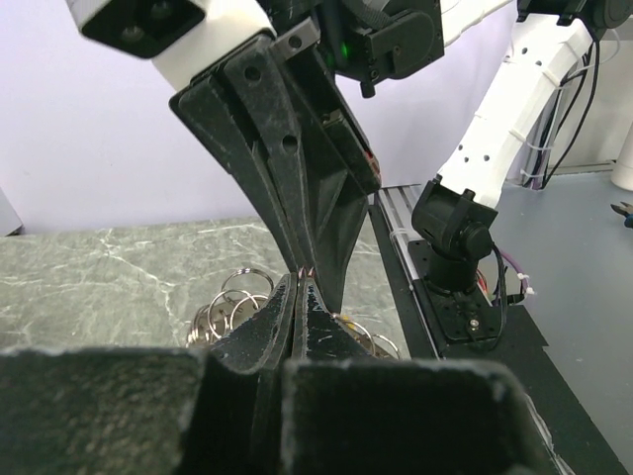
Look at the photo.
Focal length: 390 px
camera range to pixel (172, 229): 71.0 cm.
pixel (177, 234) range from camera: 69.6 cm.
distance camera to pixel (42, 194): 73.4 cm.
pixel (127, 321) depth from viewpoint: 52.5 cm.
real distance pixel (447, 164) to pixel (127, 321): 46.1 cm.
